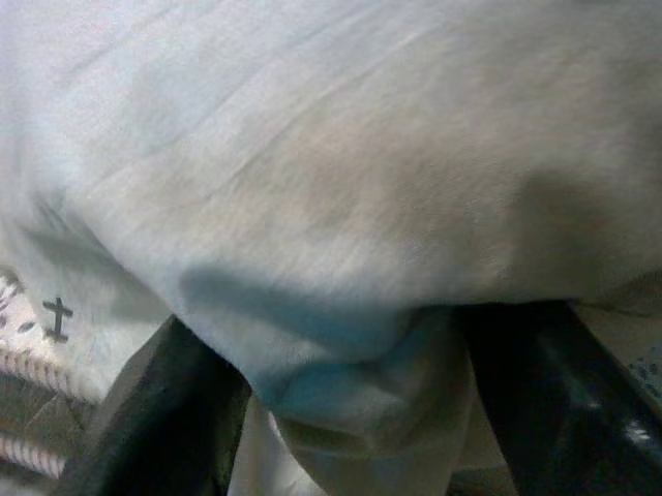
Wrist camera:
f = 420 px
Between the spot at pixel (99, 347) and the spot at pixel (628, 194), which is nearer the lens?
the spot at pixel (628, 194)

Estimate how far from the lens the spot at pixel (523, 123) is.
6.0 cm

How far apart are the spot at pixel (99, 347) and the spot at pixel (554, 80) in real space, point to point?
15.1 cm

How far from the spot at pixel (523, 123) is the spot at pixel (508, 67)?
0.9 cm

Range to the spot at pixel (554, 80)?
6.2 cm

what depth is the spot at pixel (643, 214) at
6.1 cm

